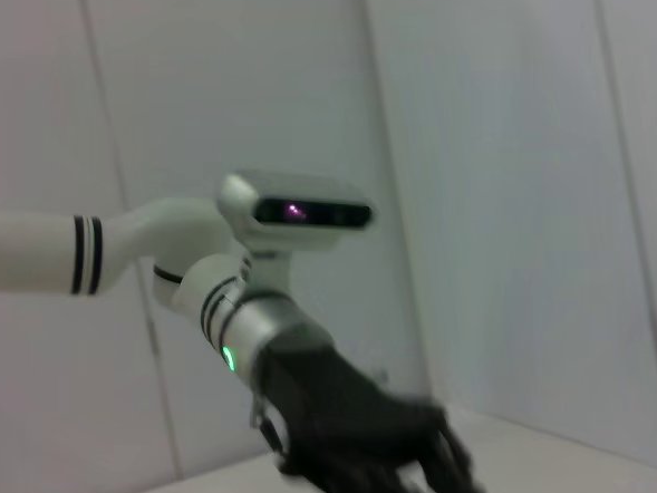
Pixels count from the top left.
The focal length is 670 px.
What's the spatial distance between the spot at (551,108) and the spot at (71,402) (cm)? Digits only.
62.0
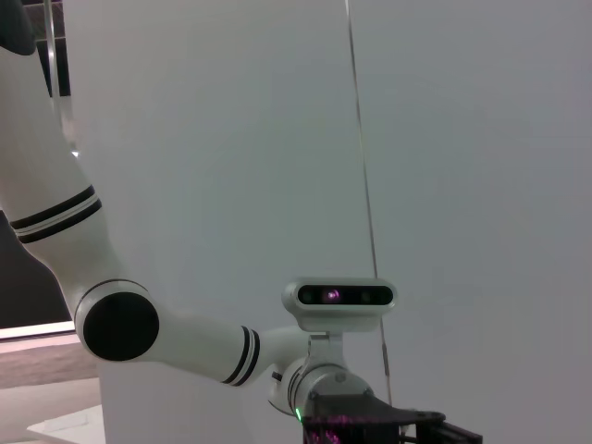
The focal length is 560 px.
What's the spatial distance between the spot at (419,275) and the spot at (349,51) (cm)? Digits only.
34.1
